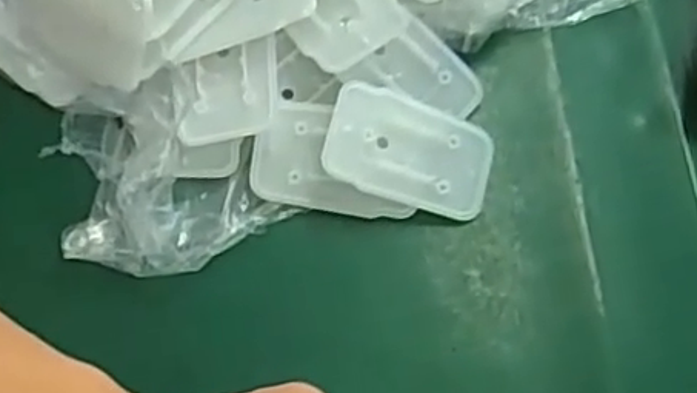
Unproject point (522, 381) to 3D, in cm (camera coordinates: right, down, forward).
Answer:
(6.7, 7.1, 35.1)

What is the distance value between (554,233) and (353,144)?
0.291 feet

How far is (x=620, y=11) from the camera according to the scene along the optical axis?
40.5cm

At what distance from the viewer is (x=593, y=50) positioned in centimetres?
40.1

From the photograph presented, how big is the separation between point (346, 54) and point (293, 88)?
0.097 feet

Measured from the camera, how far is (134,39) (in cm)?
35.1

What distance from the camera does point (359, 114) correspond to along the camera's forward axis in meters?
0.370

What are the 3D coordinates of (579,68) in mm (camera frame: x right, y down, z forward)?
(100, -56, 399)

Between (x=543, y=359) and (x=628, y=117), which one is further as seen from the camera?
(x=628, y=117)

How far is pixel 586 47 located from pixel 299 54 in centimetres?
12.6

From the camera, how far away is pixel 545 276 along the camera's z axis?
0.361 meters

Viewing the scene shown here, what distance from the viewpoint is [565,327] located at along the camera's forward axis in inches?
13.93

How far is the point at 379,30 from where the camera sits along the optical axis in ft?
1.251

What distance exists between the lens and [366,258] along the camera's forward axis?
0.368m

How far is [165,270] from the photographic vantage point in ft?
1.175

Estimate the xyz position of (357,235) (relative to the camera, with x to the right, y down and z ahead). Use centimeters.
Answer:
(0.4, 1.6, 37.3)

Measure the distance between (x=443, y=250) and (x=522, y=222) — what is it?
0.112 ft

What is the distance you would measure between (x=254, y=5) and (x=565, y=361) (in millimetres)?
192

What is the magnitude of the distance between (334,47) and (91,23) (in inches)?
3.82
